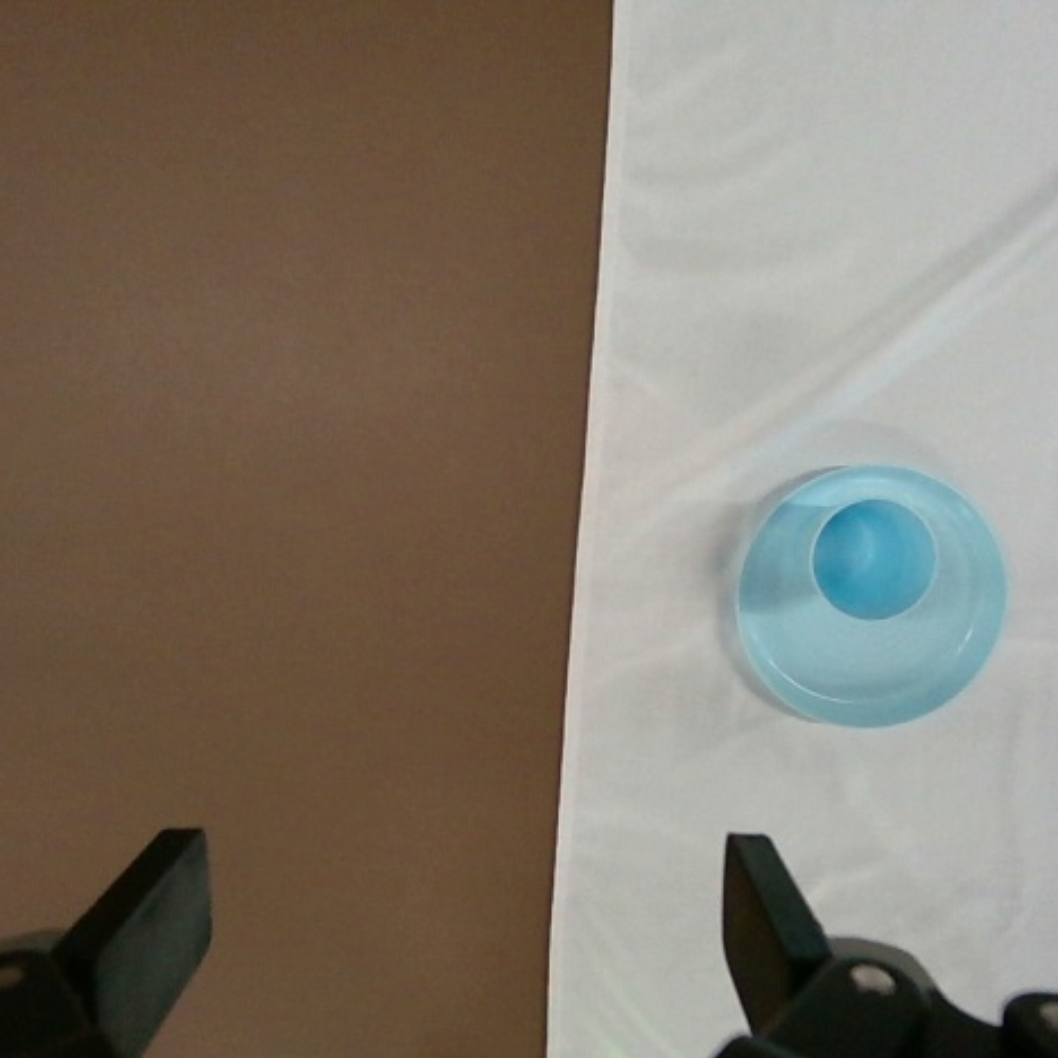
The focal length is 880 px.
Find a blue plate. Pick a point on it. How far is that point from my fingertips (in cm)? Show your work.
Where the fingertips would meet: at (465, 883), depth ≈ 16.4 cm
Blue plate: at (871, 577), depth ≈ 59.3 cm
Ahead = object depth - fingertip depth = 59.3 - 16.4 = 42.9 cm
Right of the fingertips ≈ 24.8 cm
Down from the fingertips ≈ -4.5 cm
Straight-line distance = √(ahead² + right² + down²) = √(42.9² + 24.8² + (-4.5)²) = 49.8 cm
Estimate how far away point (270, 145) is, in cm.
59.3
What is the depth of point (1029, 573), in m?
0.605
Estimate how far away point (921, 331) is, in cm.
58.8
